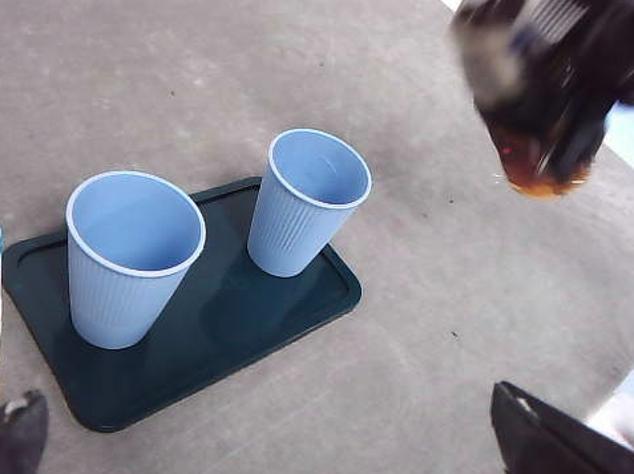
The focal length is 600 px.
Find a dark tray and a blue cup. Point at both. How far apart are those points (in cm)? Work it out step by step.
Dark tray: at (230, 314), depth ≈ 48.4 cm
Blue cup: at (136, 230), depth ≈ 41.7 cm
Difference in the image plane ≈ 8.8 cm
Depth difference = 48.4 − 41.7 = 6.7 cm
Straight-line distance = √(difference in the image plane² + depth difference²) = √(8.8² + 6.7²) = 11.1 cm
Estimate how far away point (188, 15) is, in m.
0.741
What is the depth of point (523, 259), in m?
0.664
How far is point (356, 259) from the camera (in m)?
0.577
